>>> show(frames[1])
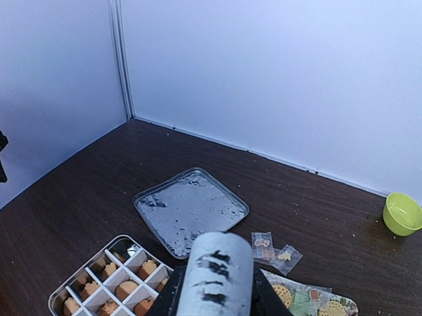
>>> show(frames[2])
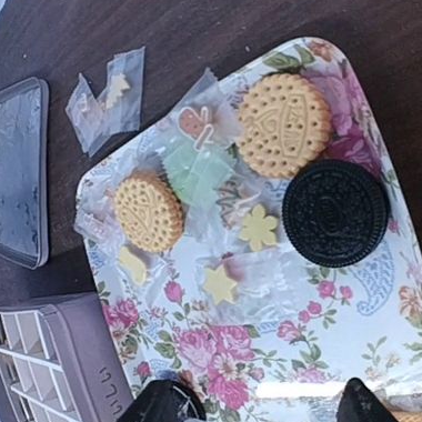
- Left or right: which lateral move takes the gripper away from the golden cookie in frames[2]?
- left
